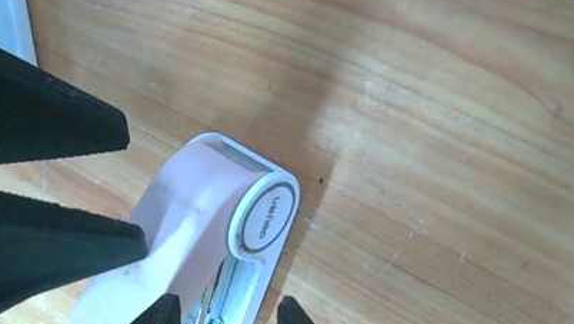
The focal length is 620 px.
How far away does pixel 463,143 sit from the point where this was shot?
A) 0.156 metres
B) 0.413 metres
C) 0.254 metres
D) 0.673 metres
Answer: A
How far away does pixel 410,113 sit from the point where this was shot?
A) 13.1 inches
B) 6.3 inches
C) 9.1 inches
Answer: B
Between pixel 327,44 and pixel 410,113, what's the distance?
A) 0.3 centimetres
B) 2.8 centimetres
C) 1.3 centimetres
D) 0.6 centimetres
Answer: B
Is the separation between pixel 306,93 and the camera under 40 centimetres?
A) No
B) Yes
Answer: B
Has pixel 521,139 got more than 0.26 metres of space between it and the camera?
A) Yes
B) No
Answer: B
